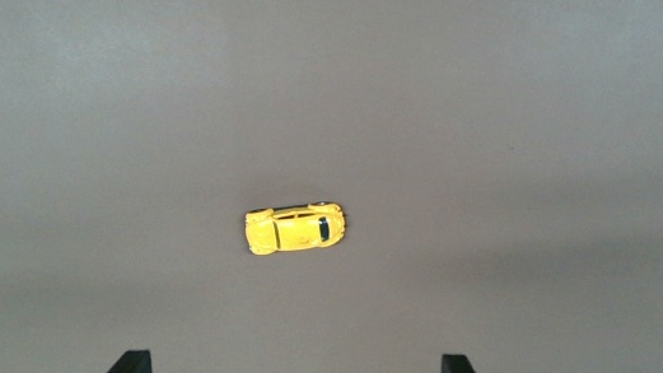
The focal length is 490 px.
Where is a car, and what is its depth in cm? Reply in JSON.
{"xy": [293, 231], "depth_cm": 51.2}
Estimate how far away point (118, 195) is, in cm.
54.5
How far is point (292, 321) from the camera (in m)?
0.566
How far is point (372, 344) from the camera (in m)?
0.566
